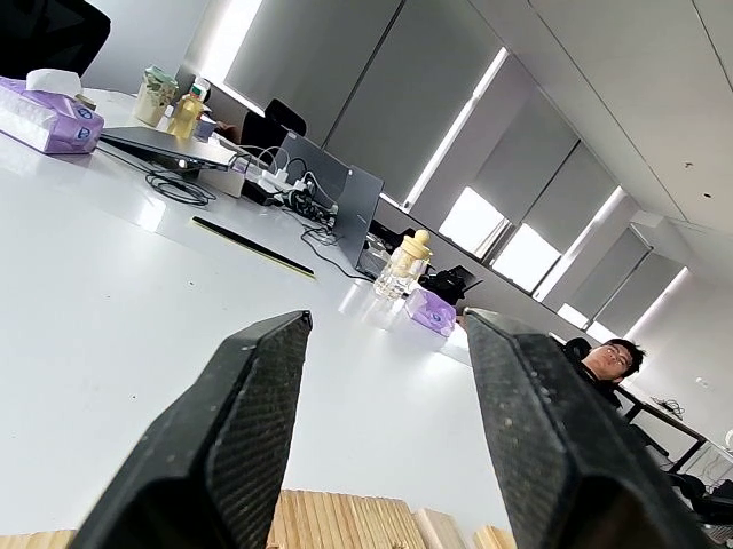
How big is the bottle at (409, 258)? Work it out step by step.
Real size ≈ 18.1 cm
Opposite edges: (387, 297), (426, 231)
Size in pixels = √((426 - 387)² + (297 - 231)²) = 77 px
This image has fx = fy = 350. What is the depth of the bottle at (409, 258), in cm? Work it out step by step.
Depth = focal length × real size / size in pixels = 350 × 18.1 / 77 = 82.3 cm
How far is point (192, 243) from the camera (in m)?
0.48
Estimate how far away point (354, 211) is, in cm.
96.9
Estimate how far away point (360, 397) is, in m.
0.38
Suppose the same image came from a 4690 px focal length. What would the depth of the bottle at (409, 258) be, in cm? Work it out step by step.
Depth = focal length × real size / size in pixels = 4690 × 18.1 / 77 = 1102.5 cm
